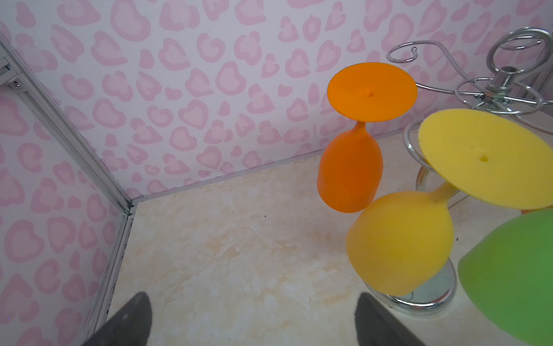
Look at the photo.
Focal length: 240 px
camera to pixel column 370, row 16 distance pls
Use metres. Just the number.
0.530

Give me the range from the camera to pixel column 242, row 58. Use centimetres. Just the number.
51.8

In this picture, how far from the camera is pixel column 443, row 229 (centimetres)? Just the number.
20.9

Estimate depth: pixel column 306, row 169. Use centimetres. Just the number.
65.2

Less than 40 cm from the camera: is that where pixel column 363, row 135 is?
yes

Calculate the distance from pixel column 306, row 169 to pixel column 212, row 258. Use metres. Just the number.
0.321

